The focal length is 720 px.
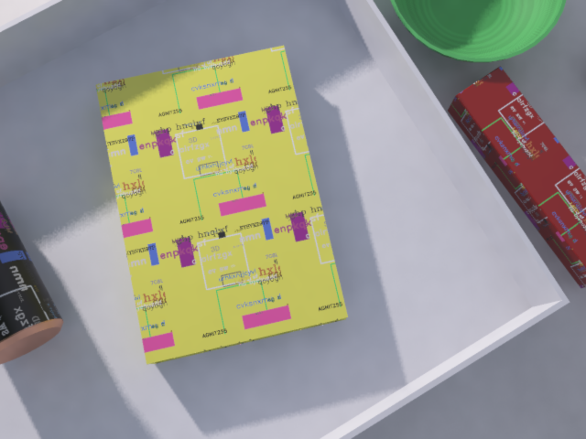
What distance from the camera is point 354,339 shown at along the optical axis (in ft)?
1.919

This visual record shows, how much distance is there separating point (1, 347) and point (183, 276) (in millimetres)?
138

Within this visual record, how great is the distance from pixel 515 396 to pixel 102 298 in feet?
1.130

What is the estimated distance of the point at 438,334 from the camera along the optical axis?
0.584 meters

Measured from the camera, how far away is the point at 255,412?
1.890 ft

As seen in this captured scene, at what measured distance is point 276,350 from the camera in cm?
58.5

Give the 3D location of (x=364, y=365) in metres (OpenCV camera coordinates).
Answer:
(0.058, 0.118, 0.581)

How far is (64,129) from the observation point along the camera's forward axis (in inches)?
24.62

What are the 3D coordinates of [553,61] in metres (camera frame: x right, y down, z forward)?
(0.230, -0.140, 0.630)

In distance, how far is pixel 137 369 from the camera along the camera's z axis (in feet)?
1.920

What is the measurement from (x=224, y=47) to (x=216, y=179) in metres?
0.131

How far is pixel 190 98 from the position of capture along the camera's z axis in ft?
1.956

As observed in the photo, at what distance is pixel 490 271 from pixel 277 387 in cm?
19.9

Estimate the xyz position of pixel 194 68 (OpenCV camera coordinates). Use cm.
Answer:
(-8.1, -12.5, 60.1)

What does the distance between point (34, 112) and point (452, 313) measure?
393mm

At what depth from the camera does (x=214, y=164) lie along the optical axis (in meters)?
0.585

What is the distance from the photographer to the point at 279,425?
1.882 ft
